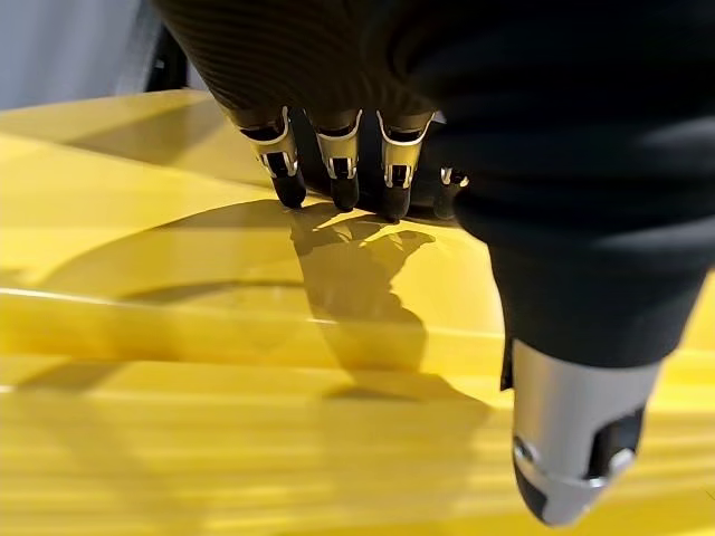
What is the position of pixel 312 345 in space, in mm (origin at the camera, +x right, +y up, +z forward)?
(-18, -19, 116)

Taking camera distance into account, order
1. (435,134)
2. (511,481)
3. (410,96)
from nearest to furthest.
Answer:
(435,134) < (410,96) < (511,481)

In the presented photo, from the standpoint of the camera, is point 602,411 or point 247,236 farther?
point 247,236

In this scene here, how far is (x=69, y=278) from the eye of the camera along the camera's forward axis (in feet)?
0.365

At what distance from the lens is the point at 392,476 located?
11.3cm

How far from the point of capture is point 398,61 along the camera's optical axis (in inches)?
2.38

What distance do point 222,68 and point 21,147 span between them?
0.532 ft

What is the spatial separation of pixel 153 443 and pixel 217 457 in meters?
0.017

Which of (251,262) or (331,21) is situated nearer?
(331,21)

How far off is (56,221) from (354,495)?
0.147 metres

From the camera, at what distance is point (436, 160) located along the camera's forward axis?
6.4cm

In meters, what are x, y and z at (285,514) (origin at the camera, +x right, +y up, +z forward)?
(-0.024, -0.069, 0.107)

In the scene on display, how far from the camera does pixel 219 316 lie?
4.35 inches

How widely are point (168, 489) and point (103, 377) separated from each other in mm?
37

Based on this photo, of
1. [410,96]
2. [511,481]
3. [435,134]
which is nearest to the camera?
[435,134]

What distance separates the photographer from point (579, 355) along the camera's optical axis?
0.061 meters

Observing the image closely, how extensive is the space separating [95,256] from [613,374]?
5.99 inches

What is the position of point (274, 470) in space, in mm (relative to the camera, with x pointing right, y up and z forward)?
(-27, -55, 105)

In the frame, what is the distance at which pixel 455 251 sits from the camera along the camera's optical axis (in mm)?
184

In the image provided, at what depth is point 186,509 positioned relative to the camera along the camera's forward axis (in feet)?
0.330

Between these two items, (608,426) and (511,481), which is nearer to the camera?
(608,426)

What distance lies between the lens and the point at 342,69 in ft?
0.252

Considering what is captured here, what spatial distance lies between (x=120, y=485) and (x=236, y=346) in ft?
0.154
